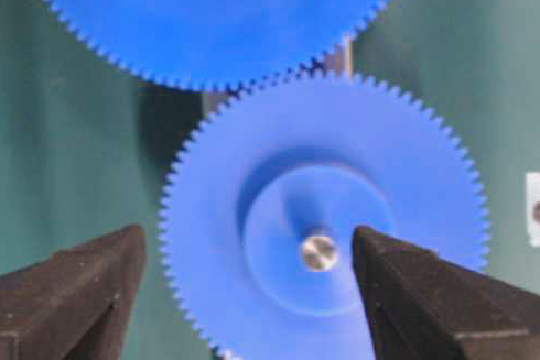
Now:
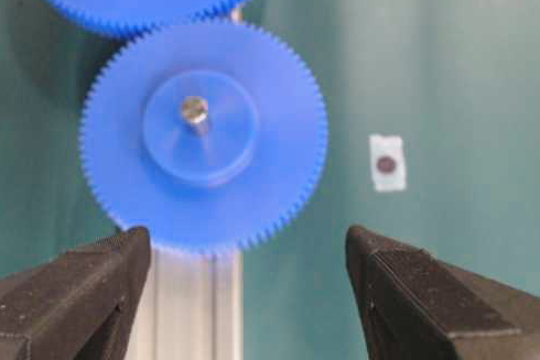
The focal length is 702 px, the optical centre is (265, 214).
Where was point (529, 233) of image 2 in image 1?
out of view
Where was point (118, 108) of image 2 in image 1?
[205, 208]
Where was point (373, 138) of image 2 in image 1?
[529, 176]
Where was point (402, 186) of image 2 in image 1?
out of view
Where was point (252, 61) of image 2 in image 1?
[385, 137]
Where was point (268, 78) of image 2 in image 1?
[407, 163]
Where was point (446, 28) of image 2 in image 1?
out of view
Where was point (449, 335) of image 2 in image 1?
on the gripper
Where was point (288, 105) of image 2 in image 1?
[436, 200]
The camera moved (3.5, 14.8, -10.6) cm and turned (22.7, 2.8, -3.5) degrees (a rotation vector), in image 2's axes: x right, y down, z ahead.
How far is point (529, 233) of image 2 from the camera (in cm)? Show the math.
Match in image 1: out of view, so can't triangulate
Depth ≈ 37.1 cm
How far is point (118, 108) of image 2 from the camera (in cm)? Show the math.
Match in image 1: (205, 208)
Lens distortion: small
Without the rotation = (205, 208) rotated by (-22.7, -2.8, 3.5) degrees = (155, 496)
Parallax in y = 496 − 108 = 388 px
Pixels from centre = 496 − 214 = 282 px
Depth = (focal length × move down − pixels from centre × move ahead) / parallax = (702 × 14.8 − 282 × (-10.6)) / 388 = (10389.6 − (-2989.2)) / 388 = 13378.8 / 388 = 34.5 cm
